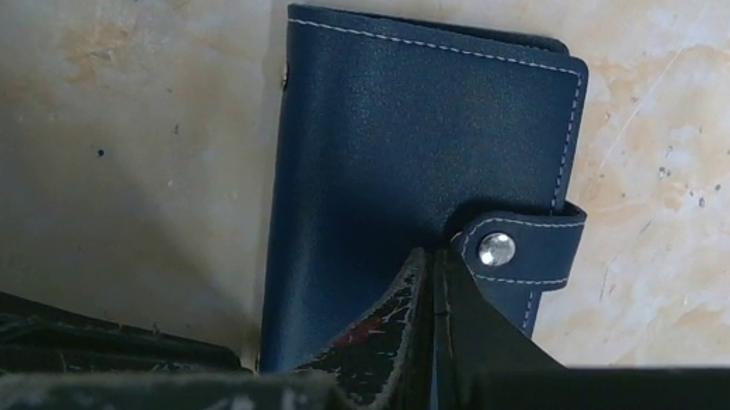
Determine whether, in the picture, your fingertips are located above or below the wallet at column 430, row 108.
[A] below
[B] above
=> [A] below
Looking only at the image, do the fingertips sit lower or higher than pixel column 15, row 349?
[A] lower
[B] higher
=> [B] higher
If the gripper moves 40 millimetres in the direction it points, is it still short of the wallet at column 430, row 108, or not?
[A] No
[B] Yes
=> [A] No
